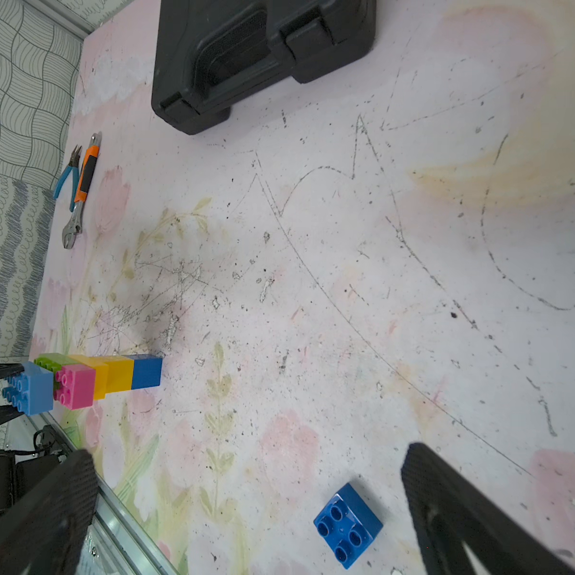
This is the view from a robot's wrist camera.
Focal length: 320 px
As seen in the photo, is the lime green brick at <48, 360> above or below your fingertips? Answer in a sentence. The lime green brick at <48, 360> appears above the fingertips in the photo.
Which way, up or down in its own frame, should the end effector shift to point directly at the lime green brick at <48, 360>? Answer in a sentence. It's down.
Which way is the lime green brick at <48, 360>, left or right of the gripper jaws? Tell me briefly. From what I can see, left.
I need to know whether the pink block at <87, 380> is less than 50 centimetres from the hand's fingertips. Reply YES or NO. YES
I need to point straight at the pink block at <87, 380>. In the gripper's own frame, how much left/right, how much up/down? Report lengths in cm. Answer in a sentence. The gripper should go 15.0 centimetres left and 12.5 centimetres down.
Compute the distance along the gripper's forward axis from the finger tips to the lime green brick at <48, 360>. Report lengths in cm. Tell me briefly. Approximately 19.0 centimetres.
